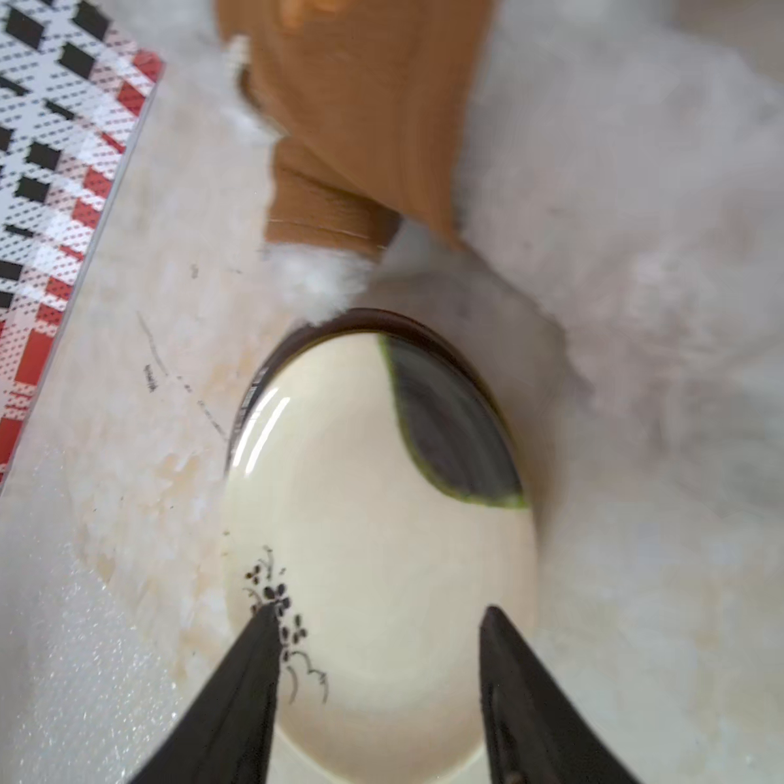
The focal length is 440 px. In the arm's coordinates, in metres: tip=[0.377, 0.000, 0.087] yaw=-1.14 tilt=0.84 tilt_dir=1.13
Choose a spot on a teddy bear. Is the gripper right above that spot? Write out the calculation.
Teddy bear: at (690, 271)
Going straight down, the gripper lands at: (488, 569)
Gap right in the picture: about 0.061 m
Gap up in the picture: about 0.069 m
Picture right, in the arm's axes = (cos(yaw), sin(yaw)) = (cos(-1.14), sin(-1.14)) = (0.418, -0.909)
Picture up, in the arm's axes = (-sin(yaw), cos(yaw)) = (0.909, 0.418)
Move = gap right * picture right + gap up * picture up = 0.061 * (0.418, -0.909) + 0.069 * (0.909, 0.418) = (0.088, -0.027) m
Target = tip + move = (0.377, 0.000) + (0.088, -0.027) = (0.465, -0.027) m
Length of the move = sqrt(0.088^2 + (-0.027)^2) = 0.092 m
Lined up (within 0.02 m)? 0.092 >= 0.02, so no
